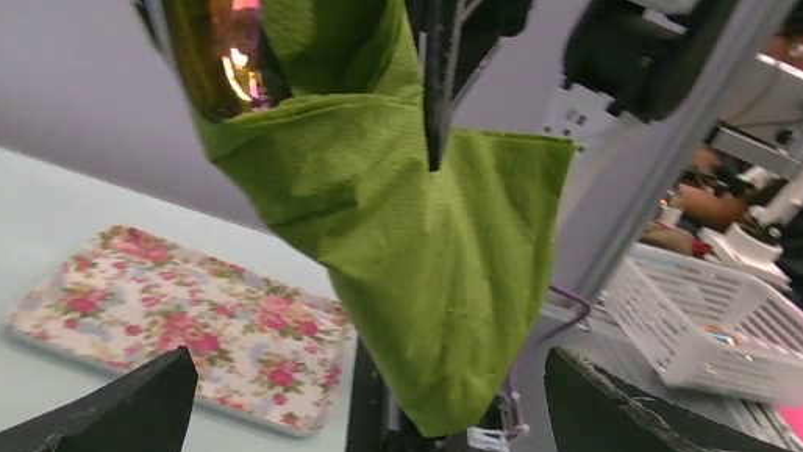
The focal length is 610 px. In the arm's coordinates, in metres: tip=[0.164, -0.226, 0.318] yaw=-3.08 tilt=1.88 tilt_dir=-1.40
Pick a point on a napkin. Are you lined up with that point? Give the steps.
Napkin: pixel (414, 254)
Going straight down, the gripper lands: below the image
Error right in the image ≈ 0.005 m
Error up in the image ≈ 0.019 m
Image right, in the arm's axes = (cos(yaw), sin(yaw)) = (cos(-3.08), sin(-3.08)) = (-0.998, -0.062)
Image up, in the arm's axes = (-sin(yaw), cos(yaw)) = (0.062, -0.998)
Move = error right × image right + error up × image up = 0.005 × (-0.998, -0.062) + 0.019 × (0.062, -0.998) = (-0.004, -0.019) m
New position = tip + move = (0.164, -0.226) + (-0.004, -0.019) = (0.160, -0.245) m
Length of the move = √((-0.004)² + (-0.019)²) = 0.019 m
Lined up (within 0.02 m)? 0.019 < 0.02, so yes
